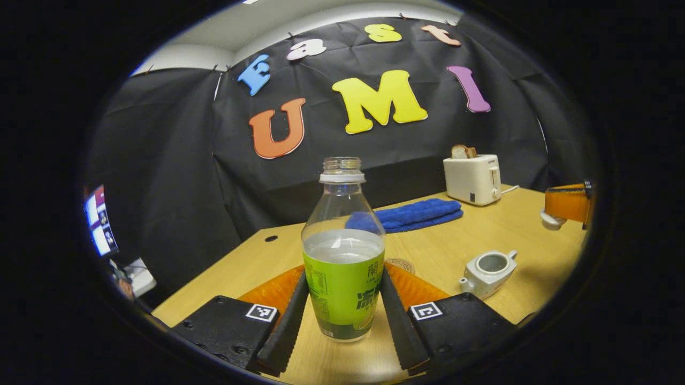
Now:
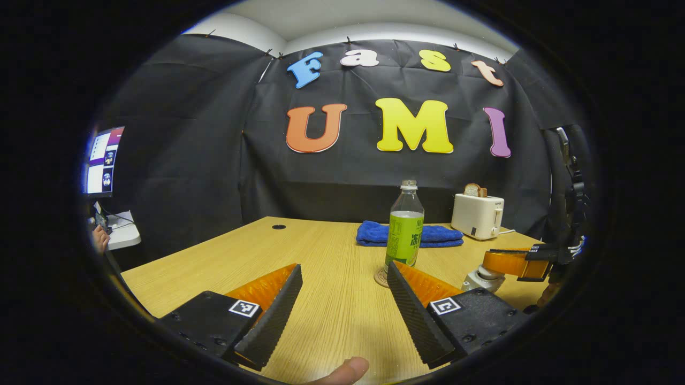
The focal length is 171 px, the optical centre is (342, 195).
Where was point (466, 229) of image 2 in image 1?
[464, 196]
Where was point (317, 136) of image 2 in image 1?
[283, 137]
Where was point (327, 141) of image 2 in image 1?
[295, 139]
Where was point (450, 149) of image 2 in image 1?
[424, 115]
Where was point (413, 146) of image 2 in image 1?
[384, 121]
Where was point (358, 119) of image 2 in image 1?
[319, 109]
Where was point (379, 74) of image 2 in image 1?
[329, 58]
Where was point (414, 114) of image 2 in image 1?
[375, 89]
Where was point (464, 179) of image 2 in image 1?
[448, 143]
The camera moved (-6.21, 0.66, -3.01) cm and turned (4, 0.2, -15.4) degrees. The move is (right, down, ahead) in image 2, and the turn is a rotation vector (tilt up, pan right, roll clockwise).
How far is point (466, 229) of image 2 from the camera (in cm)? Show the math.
Match in image 1: (464, 196)
Lens distortion: too large to triangulate
Depth ≈ 47.7 cm
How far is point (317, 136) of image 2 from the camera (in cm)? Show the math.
Match in image 1: (283, 137)
Lens distortion: too large to triangulate
Depth ≈ 68.8 cm
